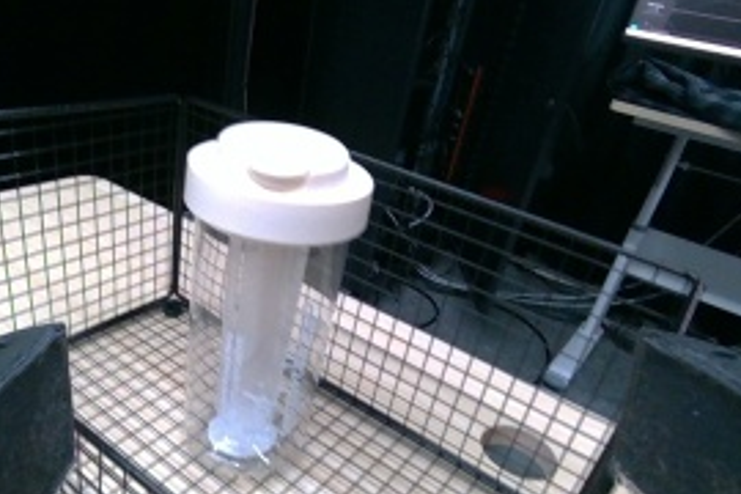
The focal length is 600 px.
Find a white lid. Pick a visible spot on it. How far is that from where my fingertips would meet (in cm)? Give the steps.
Where the fingertips would meet: pixel (331, 336), depth ≈ 11.2 cm
White lid: pixel (278, 187), depth ≈ 23.7 cm
Ahead = object depth - fingertip depth = 23.7 - 11.2 = 12.5 cm
Right of the fingertips ≈ -1.1 cm
Down from the fingertips ≈ -5.2 cm
Distance = √(ahead² + right² + down²) = √(12.5² + (-1.1)² + (-5.2)²) = 13.6 cm
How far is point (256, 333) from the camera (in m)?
0.272
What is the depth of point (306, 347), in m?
0.284
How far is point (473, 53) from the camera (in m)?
1.814
